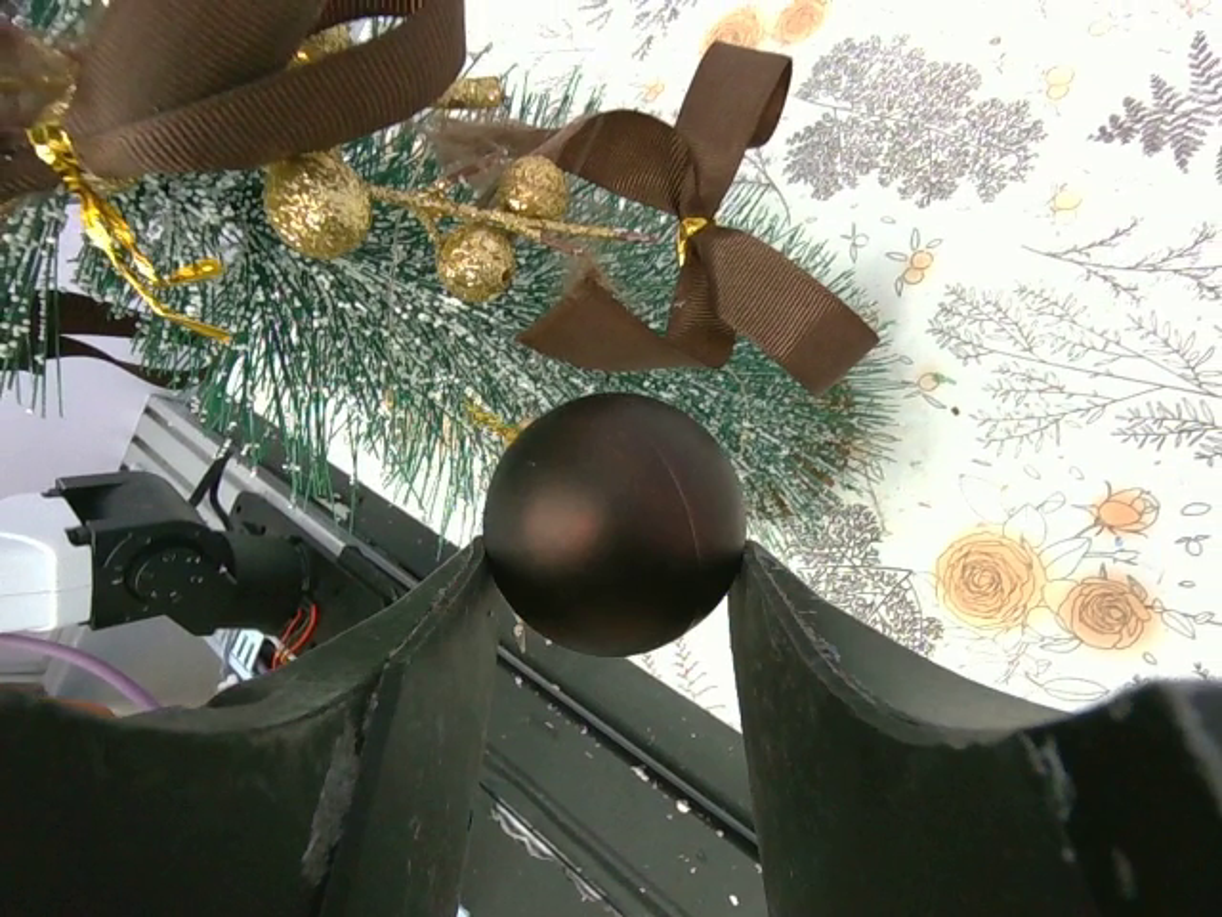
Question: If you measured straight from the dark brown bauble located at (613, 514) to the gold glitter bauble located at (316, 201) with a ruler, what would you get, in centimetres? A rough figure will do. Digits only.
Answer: 6

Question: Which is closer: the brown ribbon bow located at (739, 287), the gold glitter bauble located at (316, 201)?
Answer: gold glitter bauble

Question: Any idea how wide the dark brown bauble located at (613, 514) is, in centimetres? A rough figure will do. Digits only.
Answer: 5

